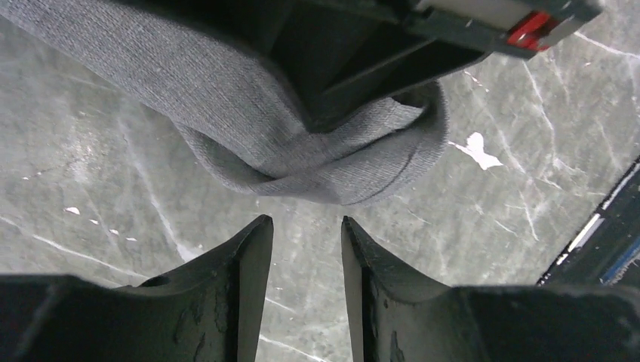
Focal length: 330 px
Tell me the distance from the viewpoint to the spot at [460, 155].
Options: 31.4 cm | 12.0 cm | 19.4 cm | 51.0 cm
19.4 cm
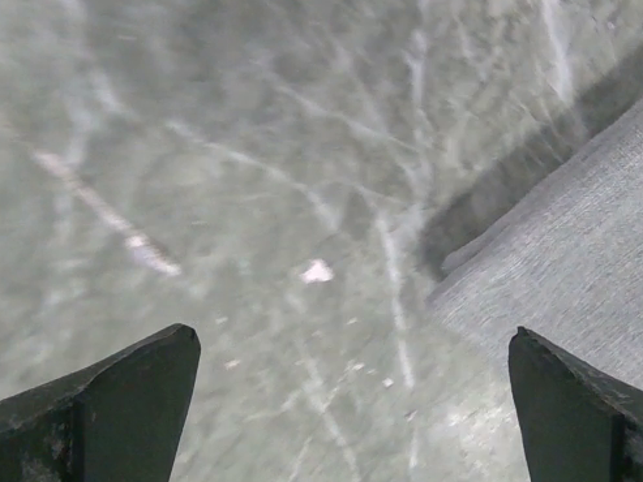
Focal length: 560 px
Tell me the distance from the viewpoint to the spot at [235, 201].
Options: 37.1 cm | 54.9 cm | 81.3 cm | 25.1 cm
25.1 cm
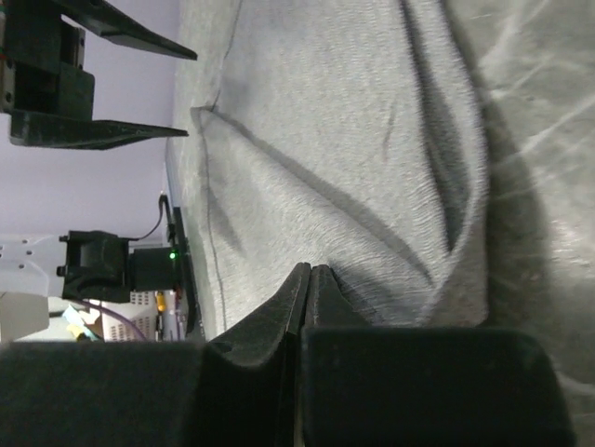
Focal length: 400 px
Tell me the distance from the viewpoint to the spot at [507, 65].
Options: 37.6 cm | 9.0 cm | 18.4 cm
9.0 cm
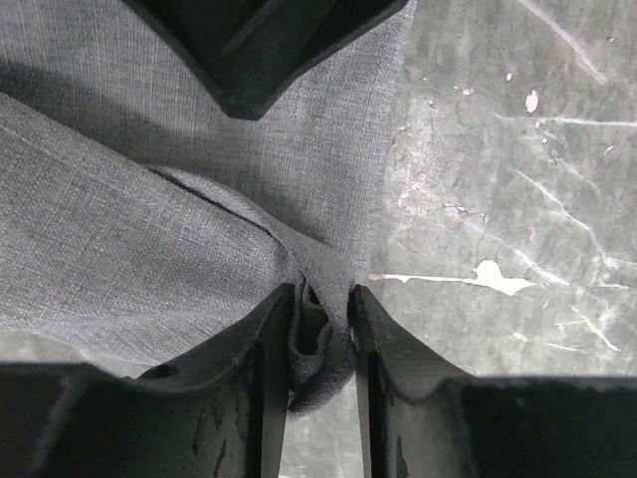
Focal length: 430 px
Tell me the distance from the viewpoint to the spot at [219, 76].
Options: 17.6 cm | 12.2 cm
12.2 cm
